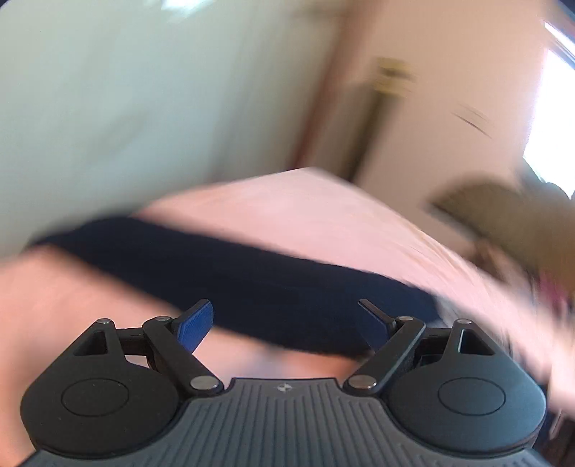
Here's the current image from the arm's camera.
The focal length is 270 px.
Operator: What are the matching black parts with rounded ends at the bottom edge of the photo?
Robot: Gripper fingers
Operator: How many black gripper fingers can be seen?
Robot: Two
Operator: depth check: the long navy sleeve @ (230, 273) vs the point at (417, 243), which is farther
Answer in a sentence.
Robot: In terms of distance to the camera, between the long navy sleeve @ (230, 273) and the point at (417, 243) the larger belongs to the point at (417, 243).
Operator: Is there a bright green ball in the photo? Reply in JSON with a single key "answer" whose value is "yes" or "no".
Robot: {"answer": "no"}
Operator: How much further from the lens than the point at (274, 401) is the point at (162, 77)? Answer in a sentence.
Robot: Behind the point at (274, 401), at a greater camera distance, sits the point at (162, 77), by 15.2 in.
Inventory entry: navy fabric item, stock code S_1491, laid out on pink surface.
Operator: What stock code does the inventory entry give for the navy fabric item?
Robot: The stock code given is S_1491.
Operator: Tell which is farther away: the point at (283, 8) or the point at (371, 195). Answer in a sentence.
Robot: Ranking the point at (283, 8) and the point at (371, 195) by depth, the farther comes out as the point at (371, 195).
